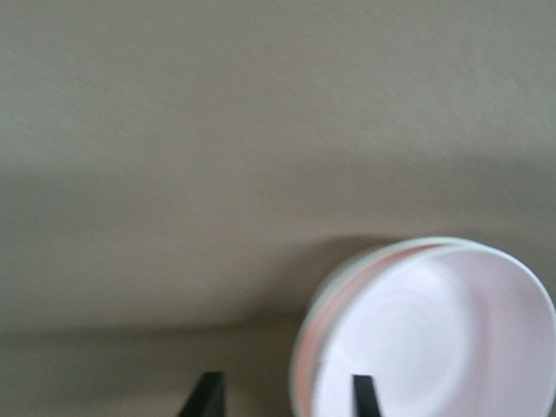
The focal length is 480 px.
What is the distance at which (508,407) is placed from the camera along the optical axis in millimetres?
204

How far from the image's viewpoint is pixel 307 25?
0.710ft

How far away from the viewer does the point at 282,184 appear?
0.733ft

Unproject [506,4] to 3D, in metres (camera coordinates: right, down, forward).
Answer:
(0.108, -0.096, 0.221)

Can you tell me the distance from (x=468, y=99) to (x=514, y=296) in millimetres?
95

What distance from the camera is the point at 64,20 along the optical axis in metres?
0.209

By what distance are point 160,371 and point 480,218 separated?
0.174 metres

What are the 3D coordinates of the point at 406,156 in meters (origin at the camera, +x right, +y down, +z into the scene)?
(0.062, -0.025, 0.226)

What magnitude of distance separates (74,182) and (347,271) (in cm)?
12.7

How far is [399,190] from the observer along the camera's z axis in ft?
0.745

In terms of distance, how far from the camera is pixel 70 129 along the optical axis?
0.214 m

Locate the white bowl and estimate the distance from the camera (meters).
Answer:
(344, 277), 0.203 meters

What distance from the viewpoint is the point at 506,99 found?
8.90 inches

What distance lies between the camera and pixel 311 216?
0.740 ft

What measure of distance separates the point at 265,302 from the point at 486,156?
0.130 m
